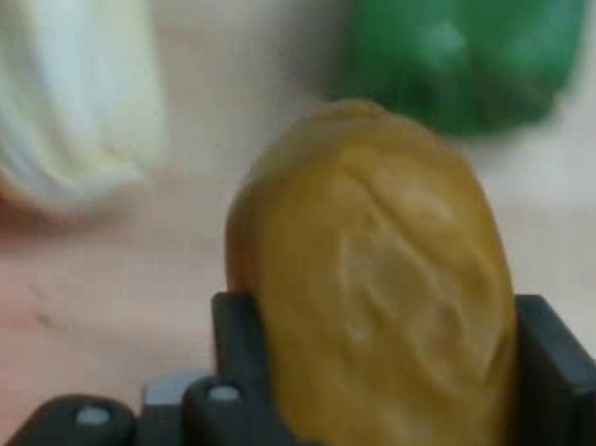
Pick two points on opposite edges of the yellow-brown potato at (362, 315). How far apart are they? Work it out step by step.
Real size ≈ 3.7 cm
Edge pixels: (260, 315), (515, 315)
Apparent size = 515 - 260 = 255 px
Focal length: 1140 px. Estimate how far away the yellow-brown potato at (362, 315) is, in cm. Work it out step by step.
Distance = focal length × real size / apparent size = 1140 × 3.7 / 255 = 16.5 cm
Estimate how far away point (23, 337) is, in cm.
32.9
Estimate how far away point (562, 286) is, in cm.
32.4
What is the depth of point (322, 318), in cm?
16.6
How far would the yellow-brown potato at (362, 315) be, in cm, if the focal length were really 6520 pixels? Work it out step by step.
Distance = focal length × real size / apparent size = 6520 × 3.7 / 255 = 94.6 cm
